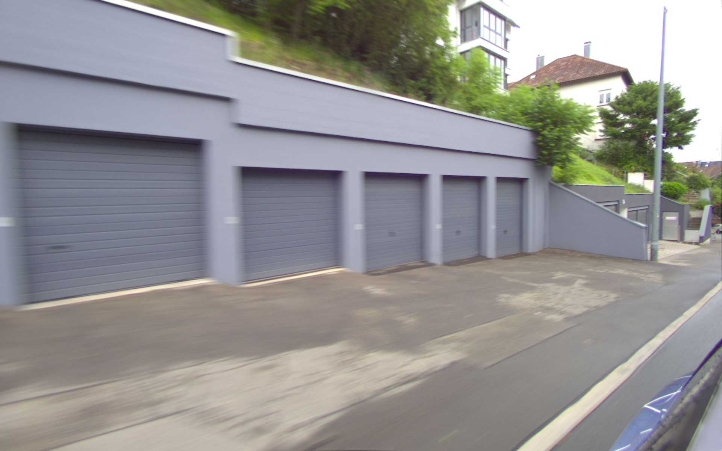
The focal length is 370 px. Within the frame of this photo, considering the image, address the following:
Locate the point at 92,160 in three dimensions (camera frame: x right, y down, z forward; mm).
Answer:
(-3871, -855, 5485)

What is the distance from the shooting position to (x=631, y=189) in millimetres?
22677

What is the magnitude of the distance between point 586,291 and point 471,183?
5078 millimetres

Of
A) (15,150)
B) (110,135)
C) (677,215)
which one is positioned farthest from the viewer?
(677,215)

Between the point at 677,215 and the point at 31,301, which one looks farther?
the point at 677,215

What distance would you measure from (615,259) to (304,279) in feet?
36.8

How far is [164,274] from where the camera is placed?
6.16 m

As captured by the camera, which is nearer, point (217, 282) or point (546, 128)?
point (217, 282)

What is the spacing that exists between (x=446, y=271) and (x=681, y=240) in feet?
84.3

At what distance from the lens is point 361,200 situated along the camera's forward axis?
28.0 ft

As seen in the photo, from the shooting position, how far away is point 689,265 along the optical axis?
40.1ft

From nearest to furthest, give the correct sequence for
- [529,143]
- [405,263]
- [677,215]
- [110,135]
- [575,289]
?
[110,135], [575,289], [405,263], [529,143], [677,215]

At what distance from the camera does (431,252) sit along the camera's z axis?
10.2 meters

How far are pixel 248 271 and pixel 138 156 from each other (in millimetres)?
2642

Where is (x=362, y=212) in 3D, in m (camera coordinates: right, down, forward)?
(0.15, -0.20, 8.78)

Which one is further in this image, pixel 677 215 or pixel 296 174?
pixel 677 215

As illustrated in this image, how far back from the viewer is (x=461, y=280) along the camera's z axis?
8055 millimetres

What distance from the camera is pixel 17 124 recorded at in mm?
4846

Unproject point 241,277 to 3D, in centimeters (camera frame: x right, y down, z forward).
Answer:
(-215, 102, 702)

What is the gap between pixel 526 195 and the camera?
1408 cm

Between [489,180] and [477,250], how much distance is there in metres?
2.21

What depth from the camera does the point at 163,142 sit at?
609 centimetres

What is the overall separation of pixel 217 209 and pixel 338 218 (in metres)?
2.84
